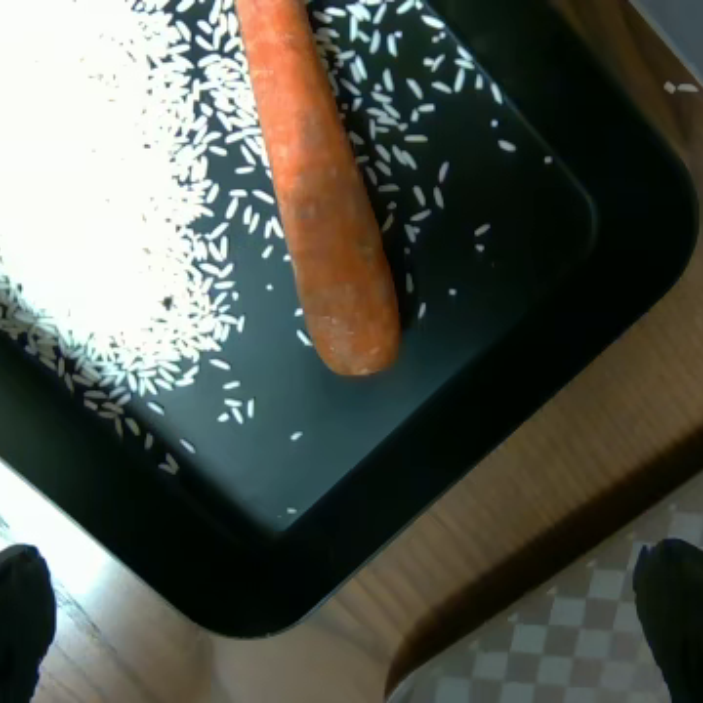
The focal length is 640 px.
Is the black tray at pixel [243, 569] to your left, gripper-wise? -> yes
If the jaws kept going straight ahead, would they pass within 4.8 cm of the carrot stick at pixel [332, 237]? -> yes
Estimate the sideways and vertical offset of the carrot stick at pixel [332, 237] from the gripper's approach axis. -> left by 2 mm and up by 23 mm
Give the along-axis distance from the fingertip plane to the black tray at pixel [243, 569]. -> around 91 mm
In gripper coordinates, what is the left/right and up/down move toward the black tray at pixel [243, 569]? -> left by 33 mm and down by 89 mm
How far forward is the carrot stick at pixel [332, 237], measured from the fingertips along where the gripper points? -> around 105 mm
